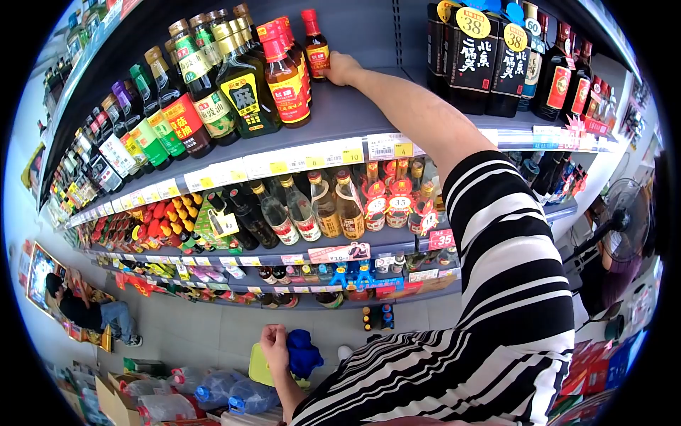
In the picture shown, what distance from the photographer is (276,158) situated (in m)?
0.333

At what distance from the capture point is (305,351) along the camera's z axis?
15.52 inches

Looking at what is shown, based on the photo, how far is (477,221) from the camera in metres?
0.152

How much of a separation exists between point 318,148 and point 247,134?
0.475 ft

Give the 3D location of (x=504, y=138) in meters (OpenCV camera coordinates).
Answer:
(0.296, -0.120, 0.287)

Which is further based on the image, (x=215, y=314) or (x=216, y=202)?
(x=215, y=314)

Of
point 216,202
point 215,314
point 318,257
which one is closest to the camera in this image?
point 216,202

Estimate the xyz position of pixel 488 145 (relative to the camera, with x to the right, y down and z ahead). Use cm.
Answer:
(15.0, -6.1, 17.3)

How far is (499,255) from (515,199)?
0.050 metres

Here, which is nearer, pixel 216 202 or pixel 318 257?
pixel 216 202

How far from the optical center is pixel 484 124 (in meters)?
0.294

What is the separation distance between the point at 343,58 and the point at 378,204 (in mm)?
354

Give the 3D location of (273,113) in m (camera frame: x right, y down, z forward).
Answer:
(-0.107, -0.156, 0.333)

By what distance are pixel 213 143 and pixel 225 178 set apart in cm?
8.6

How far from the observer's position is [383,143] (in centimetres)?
31.5

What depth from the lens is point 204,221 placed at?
0.607 meters

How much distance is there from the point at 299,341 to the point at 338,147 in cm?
39.5

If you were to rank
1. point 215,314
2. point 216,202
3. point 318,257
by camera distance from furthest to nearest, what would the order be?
point 215,314 → point 318,257 → point 216,202

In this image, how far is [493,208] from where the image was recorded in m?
0.145

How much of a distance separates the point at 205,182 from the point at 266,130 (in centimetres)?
15.0

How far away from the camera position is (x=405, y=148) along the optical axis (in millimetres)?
317

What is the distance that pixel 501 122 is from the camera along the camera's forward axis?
28.9cm
